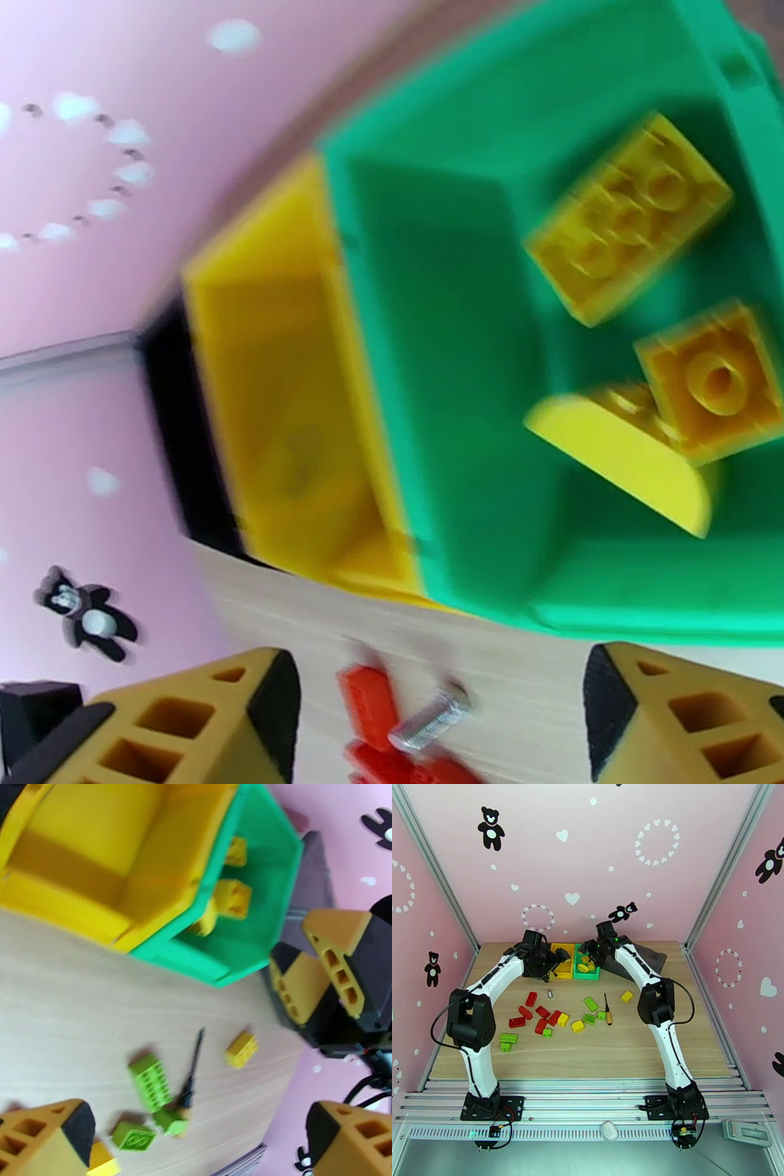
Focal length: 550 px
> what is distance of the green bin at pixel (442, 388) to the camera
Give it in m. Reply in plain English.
The depth is 0.158 m.
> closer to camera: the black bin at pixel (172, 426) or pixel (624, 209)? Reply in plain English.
Should be pixel (624, 209).
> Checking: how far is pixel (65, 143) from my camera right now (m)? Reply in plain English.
About 0.235 m.
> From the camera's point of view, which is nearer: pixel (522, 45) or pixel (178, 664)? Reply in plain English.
That would be pixel (522, 45).
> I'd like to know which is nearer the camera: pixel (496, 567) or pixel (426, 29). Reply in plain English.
Pixel (496, 567) sits closer.
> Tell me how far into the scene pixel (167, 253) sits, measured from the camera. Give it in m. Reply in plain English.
Approximately 0.448 m.
